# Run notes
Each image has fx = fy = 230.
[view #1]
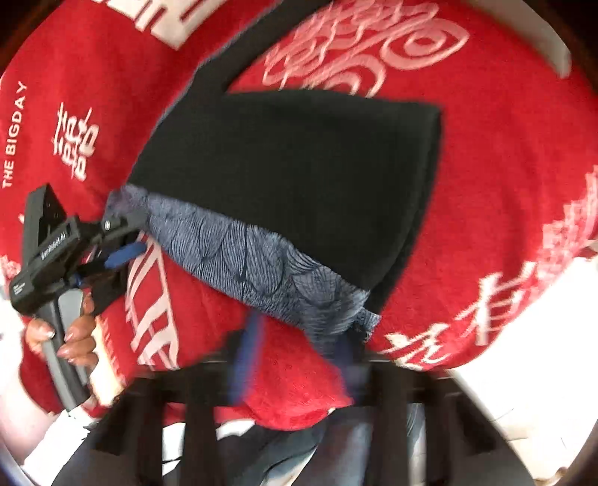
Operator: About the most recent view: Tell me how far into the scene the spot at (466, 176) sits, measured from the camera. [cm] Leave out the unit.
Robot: 9.6
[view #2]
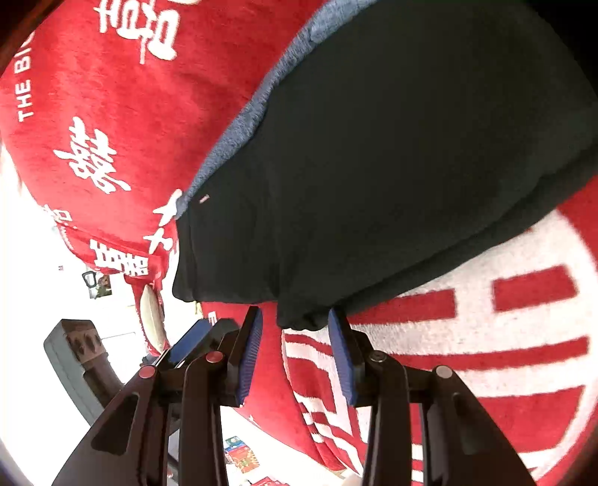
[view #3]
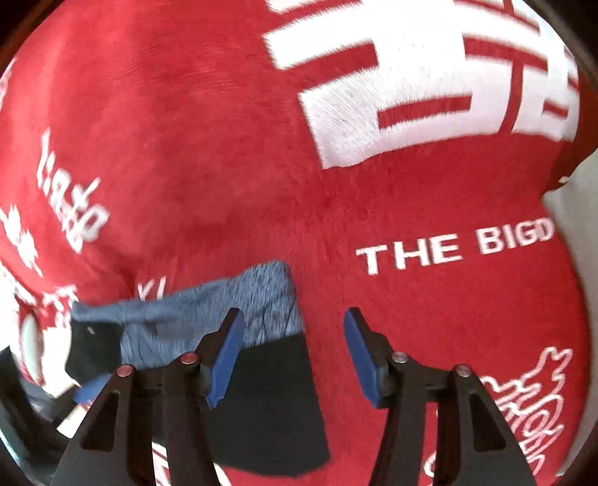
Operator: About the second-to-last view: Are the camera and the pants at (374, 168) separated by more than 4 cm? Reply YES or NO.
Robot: YES
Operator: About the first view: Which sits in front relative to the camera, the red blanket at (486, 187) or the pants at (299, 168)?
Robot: red blanket
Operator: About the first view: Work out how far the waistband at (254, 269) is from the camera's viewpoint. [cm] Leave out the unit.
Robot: 16.1
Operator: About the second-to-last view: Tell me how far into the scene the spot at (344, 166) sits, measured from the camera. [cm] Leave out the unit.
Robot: 11.6
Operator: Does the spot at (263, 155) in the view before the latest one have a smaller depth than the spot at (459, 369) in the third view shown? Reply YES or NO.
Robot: NO
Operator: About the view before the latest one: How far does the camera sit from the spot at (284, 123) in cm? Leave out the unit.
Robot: 15.8
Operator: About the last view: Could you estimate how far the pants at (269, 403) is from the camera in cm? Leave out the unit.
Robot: 18.4
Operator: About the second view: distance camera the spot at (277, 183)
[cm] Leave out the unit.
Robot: 16.5
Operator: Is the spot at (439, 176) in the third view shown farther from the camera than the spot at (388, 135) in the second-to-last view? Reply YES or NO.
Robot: YES
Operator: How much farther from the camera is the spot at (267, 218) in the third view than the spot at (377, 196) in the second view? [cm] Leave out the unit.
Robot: 15.2
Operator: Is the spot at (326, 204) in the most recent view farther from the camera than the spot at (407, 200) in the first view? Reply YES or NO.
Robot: YES
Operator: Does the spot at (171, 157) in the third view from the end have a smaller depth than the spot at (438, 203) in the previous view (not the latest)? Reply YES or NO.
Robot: NO
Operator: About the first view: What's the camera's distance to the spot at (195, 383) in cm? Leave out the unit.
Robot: 6.7
